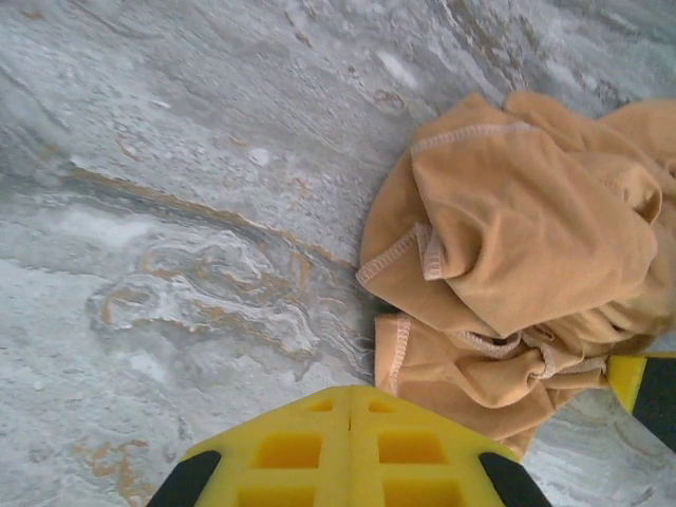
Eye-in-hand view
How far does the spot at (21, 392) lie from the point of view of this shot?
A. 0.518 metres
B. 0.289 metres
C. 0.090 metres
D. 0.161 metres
D
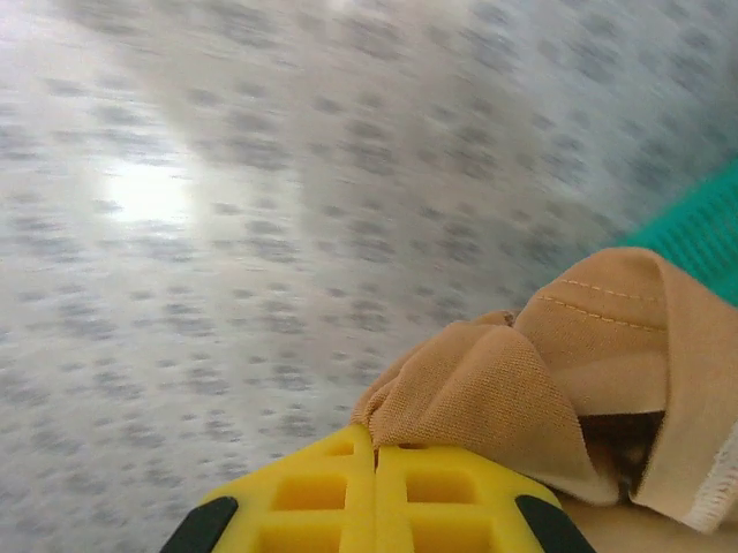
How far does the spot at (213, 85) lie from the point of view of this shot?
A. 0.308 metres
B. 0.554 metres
A
